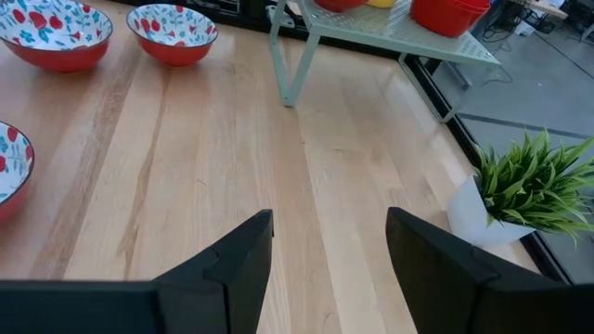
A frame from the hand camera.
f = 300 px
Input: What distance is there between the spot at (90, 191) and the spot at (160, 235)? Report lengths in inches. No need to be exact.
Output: 3
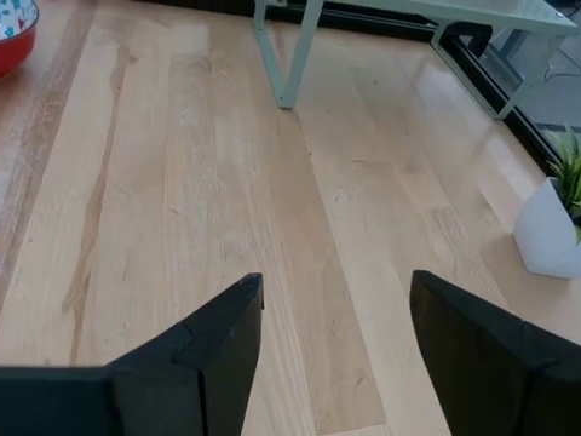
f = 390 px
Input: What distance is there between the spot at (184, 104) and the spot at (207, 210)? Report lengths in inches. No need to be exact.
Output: 6
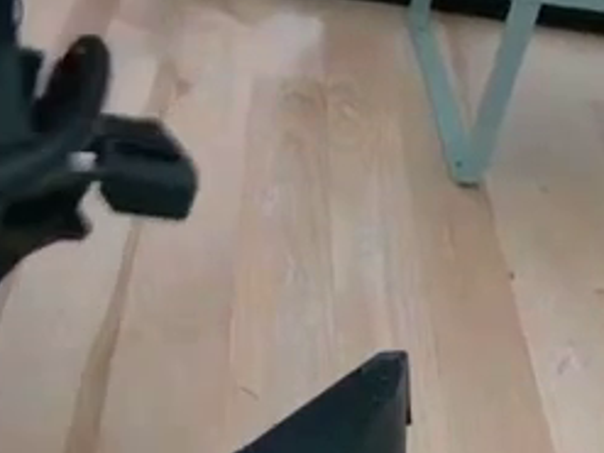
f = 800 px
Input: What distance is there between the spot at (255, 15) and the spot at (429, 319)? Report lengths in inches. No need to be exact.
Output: 12
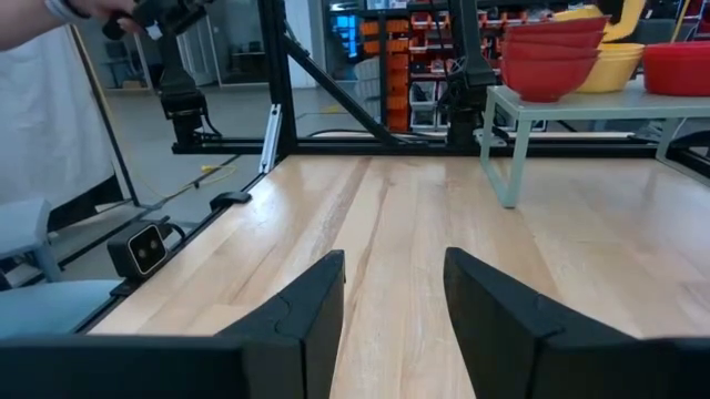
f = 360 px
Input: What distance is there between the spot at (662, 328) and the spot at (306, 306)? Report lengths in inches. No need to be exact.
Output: 14
